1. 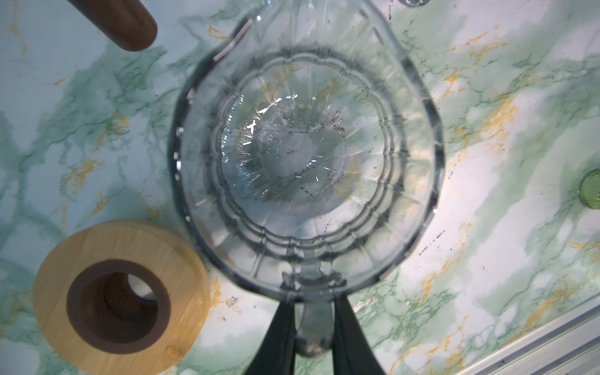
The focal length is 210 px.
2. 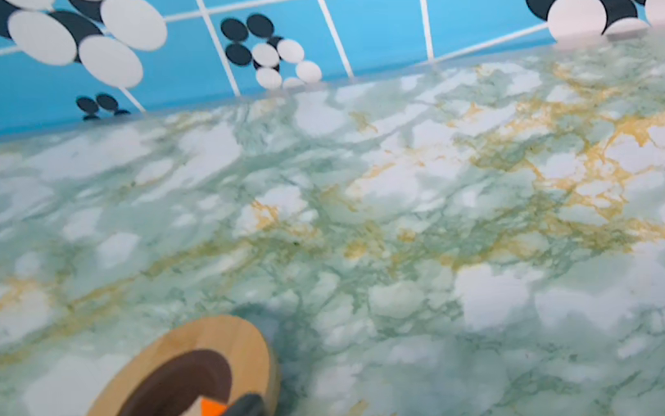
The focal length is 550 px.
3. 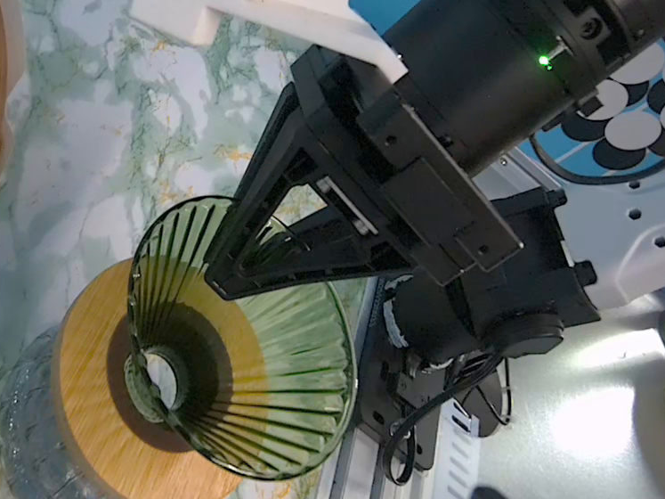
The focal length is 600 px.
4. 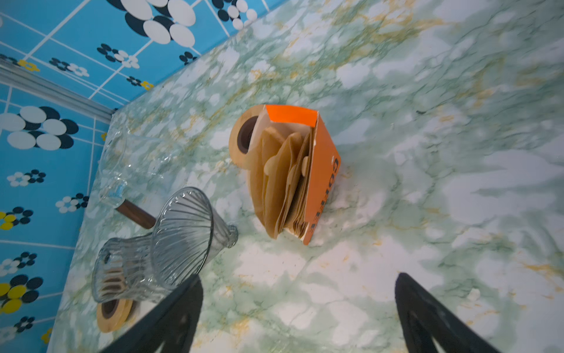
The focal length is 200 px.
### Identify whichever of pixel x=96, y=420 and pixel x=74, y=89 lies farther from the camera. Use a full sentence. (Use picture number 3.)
As for pixel x=96, y=420 and pixel x=74, y=89, the farther away is pixel x=74, y=89.

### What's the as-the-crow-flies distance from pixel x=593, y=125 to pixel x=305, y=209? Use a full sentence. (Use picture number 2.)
The straight-line distance between pixel x=593, y=125 and pixel x=305, y=209 is 21.9 cm.

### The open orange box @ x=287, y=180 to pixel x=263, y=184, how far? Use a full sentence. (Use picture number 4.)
Measured point to point, the open orange box @ x=287, y=180 and pixel x=263, y=184 are 2.4 cm apart.

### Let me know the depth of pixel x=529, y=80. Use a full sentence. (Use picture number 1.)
Seen from the camera, pixel x=529, y=80 lies at a depth of 15.8 cm.

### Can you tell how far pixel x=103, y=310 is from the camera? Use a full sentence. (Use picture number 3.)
The camera is separated from pixel x=103, y=310 by 24.1 cm.

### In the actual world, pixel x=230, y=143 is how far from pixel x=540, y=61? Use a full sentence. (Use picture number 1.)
The actual distance between pixel x=230, y=143 and pixel x=540, y=61 is close to 23.6 cm.

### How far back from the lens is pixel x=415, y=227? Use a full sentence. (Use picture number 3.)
Relative to the camera, pixel x=415, y=227 sits at a depth of 19.7 cm.

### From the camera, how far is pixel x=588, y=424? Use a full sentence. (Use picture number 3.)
The depth at pixel x=588, y=424 is 63.3 cm.

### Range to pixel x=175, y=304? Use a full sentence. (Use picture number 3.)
The z-distance from the camera to pixel x=175, y=304 is 26.1 cm.

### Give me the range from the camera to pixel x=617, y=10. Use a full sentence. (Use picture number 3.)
From the lens, pixel x=617, y=10 is about 18.6 cm away.

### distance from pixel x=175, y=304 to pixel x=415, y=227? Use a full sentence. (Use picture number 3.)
The estimated distance from pixel x=415, y=227 to pixel x=175, y=304 is 11.6 cm.

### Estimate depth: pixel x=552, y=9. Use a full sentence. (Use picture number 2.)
Pixel x=552, y=9 sits 45.4 cm from the camera.

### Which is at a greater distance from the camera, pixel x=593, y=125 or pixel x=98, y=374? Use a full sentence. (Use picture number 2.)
Between pixel x=593, y=125 and pixel x=98, y=374, the object deeper in the scene is pixel x=98, y=374.

